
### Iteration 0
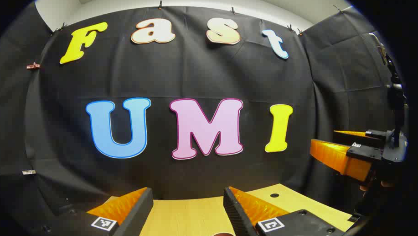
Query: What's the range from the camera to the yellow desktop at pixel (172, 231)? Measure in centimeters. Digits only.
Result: 39.3
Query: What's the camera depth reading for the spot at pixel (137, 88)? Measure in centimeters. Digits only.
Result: 59.3
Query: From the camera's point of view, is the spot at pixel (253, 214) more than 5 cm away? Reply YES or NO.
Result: YES
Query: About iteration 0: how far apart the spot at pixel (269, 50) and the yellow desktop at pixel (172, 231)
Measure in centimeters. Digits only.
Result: 116.2
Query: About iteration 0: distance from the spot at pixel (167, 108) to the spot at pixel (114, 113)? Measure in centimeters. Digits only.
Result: 25.5

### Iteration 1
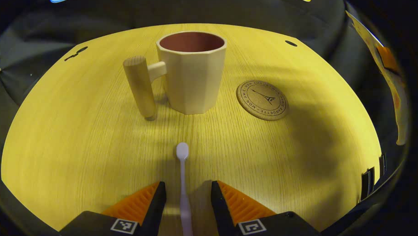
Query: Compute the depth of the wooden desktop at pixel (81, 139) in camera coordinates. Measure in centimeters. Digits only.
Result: 14.8
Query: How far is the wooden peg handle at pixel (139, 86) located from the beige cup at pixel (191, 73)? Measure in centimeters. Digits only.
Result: 5.0
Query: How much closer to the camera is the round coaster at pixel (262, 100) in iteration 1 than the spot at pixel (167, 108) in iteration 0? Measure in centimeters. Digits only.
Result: 41.2
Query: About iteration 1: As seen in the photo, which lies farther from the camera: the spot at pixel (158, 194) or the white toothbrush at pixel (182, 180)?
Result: white toothbrush at pixel (182, 180)
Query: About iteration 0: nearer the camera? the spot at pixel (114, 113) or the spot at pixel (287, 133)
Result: spot at pixel (114, 113)
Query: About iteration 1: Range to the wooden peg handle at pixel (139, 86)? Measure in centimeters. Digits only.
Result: 12.1
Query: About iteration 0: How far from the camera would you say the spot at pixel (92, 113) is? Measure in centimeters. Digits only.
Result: 52.8
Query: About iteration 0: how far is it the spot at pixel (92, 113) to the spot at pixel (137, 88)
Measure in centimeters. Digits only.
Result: 26.7
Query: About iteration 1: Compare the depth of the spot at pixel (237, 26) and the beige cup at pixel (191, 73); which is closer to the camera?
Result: beige cup at pixel (191, 73)
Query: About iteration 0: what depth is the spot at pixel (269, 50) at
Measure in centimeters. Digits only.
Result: 76.9
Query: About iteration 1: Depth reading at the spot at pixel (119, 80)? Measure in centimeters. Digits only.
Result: 22.7
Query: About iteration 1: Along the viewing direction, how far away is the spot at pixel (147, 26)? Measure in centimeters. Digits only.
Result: 44.4
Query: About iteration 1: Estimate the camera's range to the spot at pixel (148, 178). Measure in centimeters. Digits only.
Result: 13.4
